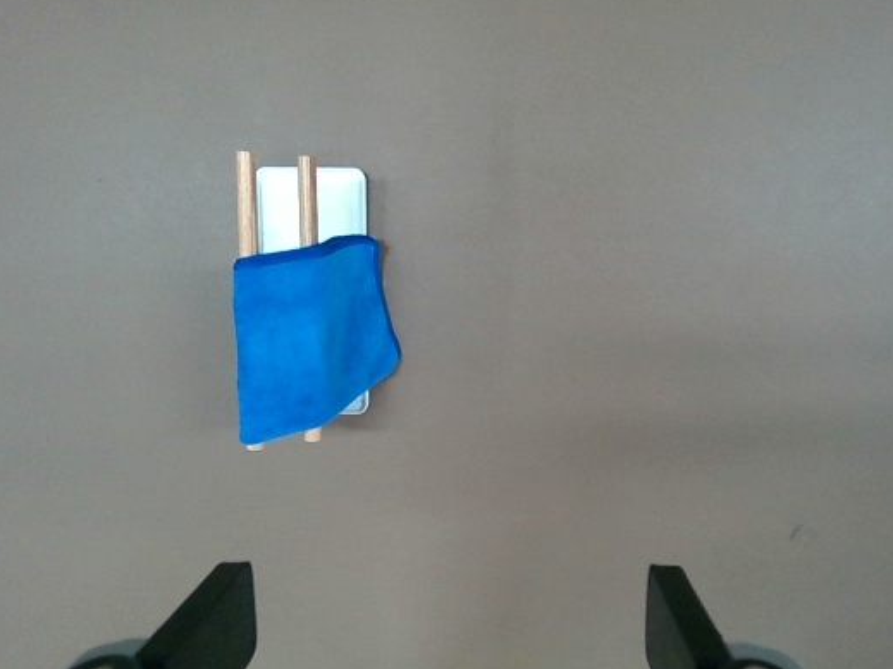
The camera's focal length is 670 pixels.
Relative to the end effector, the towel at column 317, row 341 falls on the left.
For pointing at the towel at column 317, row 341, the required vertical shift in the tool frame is up.
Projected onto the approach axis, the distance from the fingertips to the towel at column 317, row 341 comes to 0.404 m.
